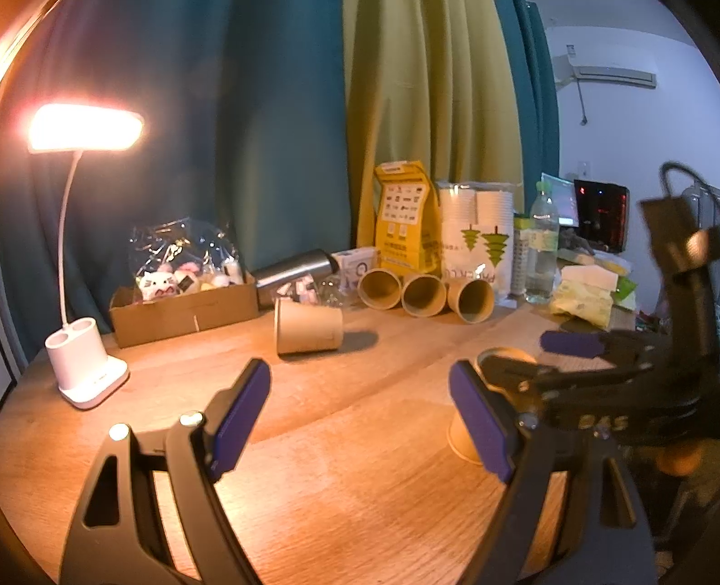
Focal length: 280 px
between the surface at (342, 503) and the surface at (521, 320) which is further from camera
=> the surface at (521, 320)
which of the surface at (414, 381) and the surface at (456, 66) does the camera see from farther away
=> Looks like the surface at (456, 66).
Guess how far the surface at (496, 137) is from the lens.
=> Around 74.9 cm.
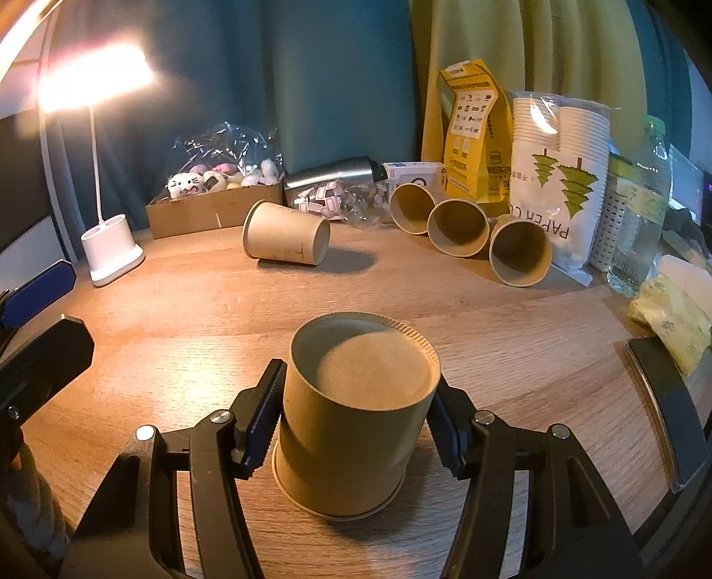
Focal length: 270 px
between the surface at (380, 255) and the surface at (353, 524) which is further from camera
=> the surface at (380, 255)
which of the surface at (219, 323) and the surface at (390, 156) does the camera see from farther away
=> Looks like the surface at (390, 156).
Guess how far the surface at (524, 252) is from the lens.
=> Around 27.2 cm.
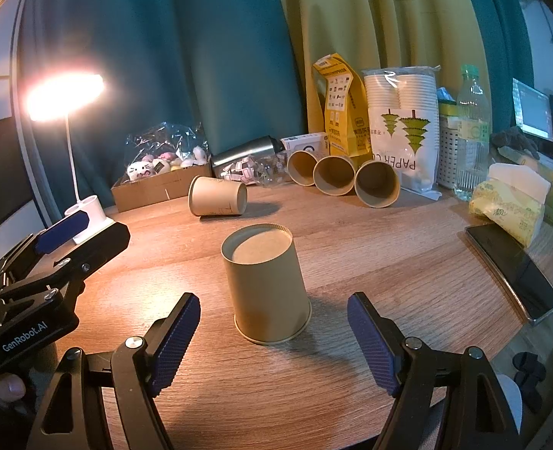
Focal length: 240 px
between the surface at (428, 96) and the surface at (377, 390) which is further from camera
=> the surface at (428, 96)
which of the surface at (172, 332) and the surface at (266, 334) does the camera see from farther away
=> Looks like the surface at (266, 334).
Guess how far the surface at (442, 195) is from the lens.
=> Around 34.2 cm.
